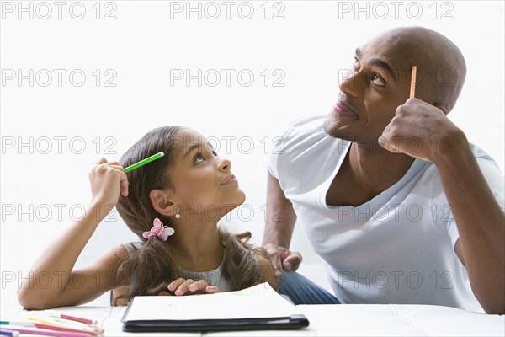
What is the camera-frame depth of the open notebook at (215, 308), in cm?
95.7
